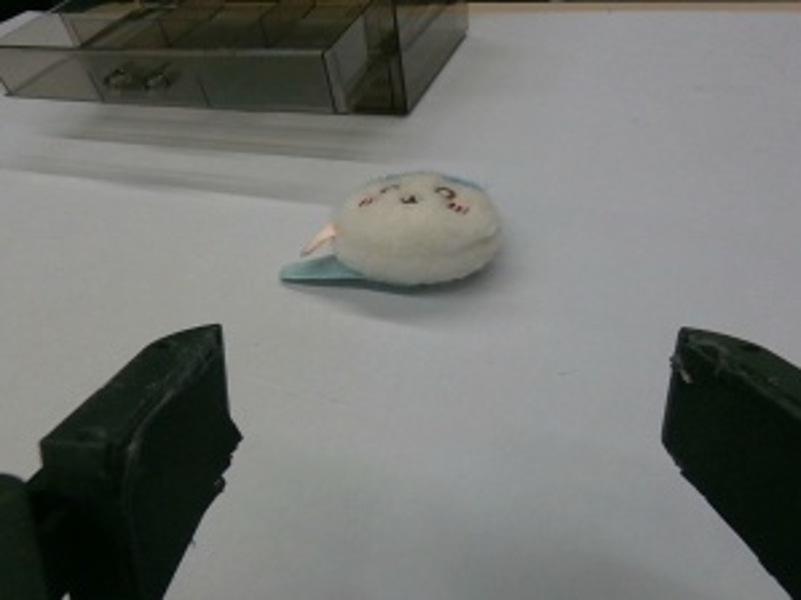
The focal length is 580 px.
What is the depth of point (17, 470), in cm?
18.9
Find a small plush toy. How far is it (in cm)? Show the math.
Location: (411, 234)
Opposite edges: (322, 229), (499, 229)
Size in the image = 499 - 322 = 177 px
Physical size ≈ 6.7 cm
Distance = focal length × physical size / size in the image = 580 × 6.7 / 177 = 22.0 cm
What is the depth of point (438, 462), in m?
0.173
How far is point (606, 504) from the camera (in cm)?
15.8
